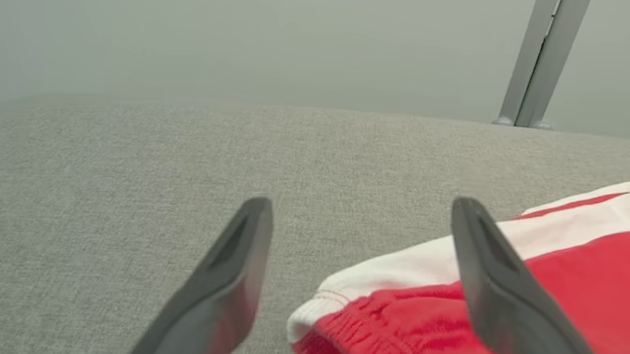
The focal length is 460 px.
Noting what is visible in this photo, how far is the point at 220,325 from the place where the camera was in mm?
77

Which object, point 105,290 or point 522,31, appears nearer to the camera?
point 105,290

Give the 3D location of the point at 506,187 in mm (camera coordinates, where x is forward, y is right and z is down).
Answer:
(317, 138, 8)

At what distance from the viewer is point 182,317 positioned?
0.075 m

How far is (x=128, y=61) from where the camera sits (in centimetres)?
70.3

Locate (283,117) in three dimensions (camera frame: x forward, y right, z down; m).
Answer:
(0.399, -0.026, -0.052)

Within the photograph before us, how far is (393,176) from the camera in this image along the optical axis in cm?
32.1

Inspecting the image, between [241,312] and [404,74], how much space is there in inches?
25.47

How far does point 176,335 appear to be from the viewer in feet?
0.234

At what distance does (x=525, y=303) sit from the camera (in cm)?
7.5

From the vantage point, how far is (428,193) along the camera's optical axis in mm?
305

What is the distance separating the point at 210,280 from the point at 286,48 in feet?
2.069

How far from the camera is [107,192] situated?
0.294m

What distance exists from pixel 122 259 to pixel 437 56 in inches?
21.91

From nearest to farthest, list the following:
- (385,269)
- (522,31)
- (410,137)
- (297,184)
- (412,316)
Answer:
(412,316) < (385,269) < (297,184) < (410,137) < (522,31)

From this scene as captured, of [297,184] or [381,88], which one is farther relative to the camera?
[381,88]

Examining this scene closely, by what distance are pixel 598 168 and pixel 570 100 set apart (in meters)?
0.393

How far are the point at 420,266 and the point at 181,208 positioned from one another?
15.7 cm

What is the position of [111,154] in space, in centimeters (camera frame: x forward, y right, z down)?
(33.0, -14.4, -1.6)

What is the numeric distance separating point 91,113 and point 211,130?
4.27 inches

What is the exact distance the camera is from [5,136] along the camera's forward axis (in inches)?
13.97

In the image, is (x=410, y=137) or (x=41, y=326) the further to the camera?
(x=410, y=137)

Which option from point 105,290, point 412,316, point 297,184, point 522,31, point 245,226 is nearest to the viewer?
point 245,226
